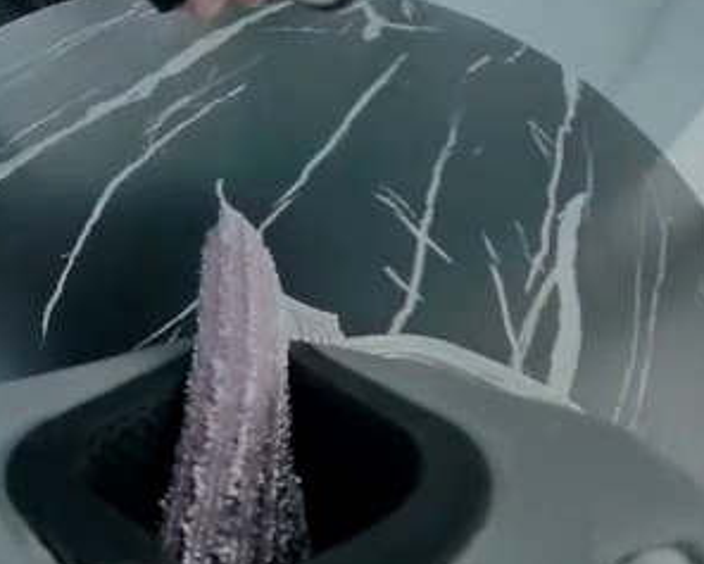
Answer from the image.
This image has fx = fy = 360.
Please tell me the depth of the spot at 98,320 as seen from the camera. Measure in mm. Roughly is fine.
141 millimeters
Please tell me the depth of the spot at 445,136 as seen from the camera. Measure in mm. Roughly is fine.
239 millimeters
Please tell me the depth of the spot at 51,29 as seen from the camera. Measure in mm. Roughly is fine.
199 millimeters
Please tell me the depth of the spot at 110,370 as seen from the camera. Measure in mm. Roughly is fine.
77 millimeters
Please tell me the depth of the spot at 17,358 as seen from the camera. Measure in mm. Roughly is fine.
123 millimeters
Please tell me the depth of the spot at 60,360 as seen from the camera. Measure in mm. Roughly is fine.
130 millimeters
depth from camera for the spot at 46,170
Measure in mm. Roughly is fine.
155 millimeters
